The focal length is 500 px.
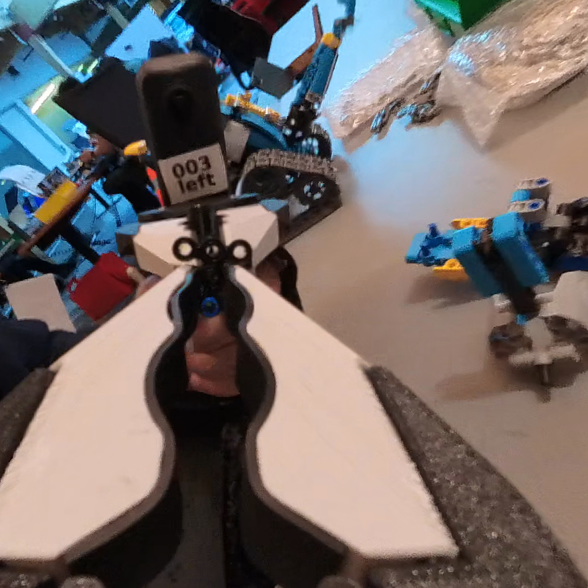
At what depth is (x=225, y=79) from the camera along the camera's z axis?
3193 millimetres

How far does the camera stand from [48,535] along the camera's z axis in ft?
0.195

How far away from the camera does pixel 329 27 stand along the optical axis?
1.192 m

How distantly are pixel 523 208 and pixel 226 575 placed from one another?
0.234m

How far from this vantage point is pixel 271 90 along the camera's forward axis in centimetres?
102.0

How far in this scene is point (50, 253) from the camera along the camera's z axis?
4.405m

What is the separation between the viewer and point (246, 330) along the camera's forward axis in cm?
10.4

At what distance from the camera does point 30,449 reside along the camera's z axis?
0.071 metres

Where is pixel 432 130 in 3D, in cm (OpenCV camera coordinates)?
(11.6, -14.4, 48.6)

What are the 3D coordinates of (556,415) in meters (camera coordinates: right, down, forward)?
(0.104, 0.052, 0.223)

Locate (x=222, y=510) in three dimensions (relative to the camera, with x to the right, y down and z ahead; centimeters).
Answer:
(-4.3, 12.4, 27.4)

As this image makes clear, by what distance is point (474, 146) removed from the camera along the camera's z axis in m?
0.420

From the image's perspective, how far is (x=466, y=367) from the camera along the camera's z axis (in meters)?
0.269
